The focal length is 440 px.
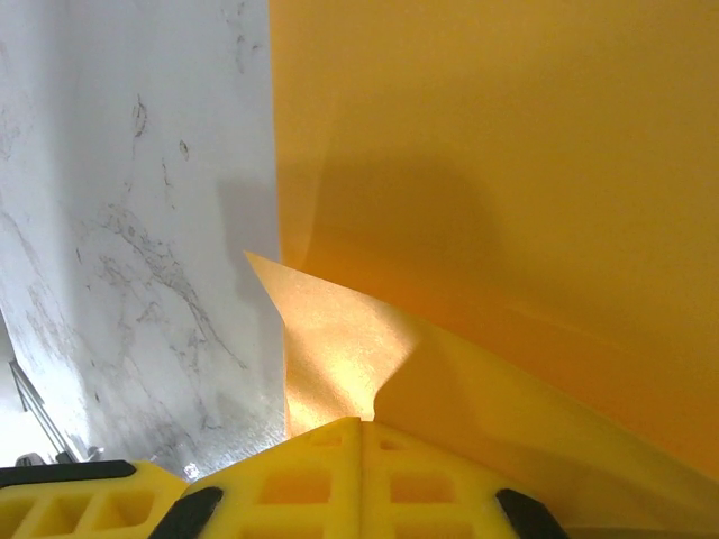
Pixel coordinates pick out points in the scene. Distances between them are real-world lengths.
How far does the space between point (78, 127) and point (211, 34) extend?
105mm

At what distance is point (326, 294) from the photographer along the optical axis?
0.09 metres

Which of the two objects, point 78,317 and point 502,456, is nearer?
point 502,456

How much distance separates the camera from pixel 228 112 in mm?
98

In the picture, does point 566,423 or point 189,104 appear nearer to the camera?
point 566,423

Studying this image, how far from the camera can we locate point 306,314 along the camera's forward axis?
0.10 m

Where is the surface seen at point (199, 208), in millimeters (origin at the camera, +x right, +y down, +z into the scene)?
(-43, -17, 118)

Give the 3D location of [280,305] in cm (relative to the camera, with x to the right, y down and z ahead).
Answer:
(-1.8, 0.8, 10.1)

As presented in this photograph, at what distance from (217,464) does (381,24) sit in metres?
0.15

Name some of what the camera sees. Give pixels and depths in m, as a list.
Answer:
- paper (337, 337): 0.090 m

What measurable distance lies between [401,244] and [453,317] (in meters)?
0.01

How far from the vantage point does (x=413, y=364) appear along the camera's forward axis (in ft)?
0.26

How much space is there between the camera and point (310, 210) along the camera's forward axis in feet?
0.29

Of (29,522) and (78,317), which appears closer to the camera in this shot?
(29,522)

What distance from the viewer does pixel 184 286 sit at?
0.14 meters

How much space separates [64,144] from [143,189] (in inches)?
2.94

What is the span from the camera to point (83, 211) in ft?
0.62

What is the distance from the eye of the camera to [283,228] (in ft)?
0.31
